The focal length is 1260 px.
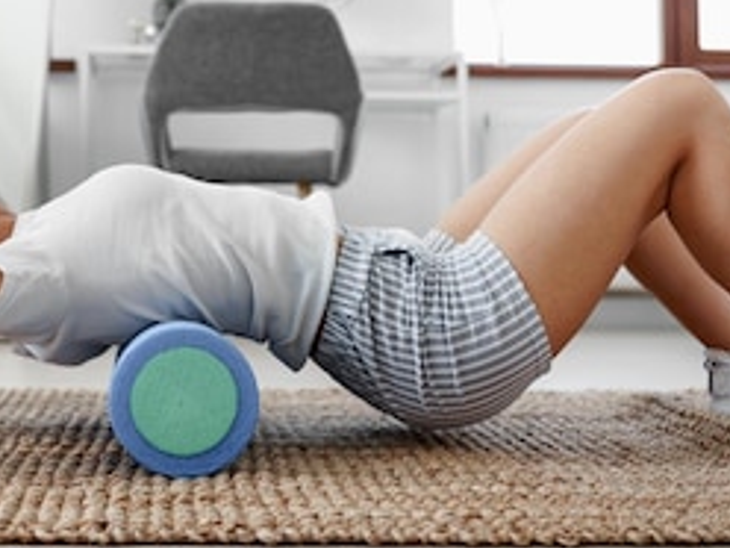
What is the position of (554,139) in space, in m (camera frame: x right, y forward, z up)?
(0.24, 1.63, 0.17)

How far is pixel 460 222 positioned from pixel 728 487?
479 mm

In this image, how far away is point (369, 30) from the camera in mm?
4112

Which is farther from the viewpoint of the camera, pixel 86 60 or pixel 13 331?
pixel 86 60

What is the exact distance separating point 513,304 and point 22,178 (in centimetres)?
245

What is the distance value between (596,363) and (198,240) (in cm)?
162

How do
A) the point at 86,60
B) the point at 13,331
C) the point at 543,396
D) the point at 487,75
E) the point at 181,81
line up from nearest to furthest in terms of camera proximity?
the point at 13,331 < the point at 543,396 < the point at 181,81 < the point at 86,60 < the point at 487,75

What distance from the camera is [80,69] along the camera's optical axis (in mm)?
3621

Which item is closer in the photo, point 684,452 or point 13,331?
point 13,331

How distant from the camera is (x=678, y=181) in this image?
4.86 ft

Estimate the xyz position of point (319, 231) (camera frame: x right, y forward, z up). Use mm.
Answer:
(-53, 1431, 49)

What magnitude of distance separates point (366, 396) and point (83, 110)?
7.54ft

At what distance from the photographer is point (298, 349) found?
1.44 m

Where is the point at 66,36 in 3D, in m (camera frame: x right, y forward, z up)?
(-0.96, 3.94, 0.76)

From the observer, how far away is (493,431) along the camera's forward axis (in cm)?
172

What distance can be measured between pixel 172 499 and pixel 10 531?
193 millimetres

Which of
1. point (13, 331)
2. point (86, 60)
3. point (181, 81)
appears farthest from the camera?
point (86, 60)

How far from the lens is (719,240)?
148cm

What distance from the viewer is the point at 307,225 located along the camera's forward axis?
56.5 inches

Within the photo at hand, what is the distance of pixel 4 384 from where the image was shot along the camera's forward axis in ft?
7.18

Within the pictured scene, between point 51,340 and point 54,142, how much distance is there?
2699 mm

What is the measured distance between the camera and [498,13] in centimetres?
430

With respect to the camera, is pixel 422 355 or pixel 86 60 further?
pixel 86 60
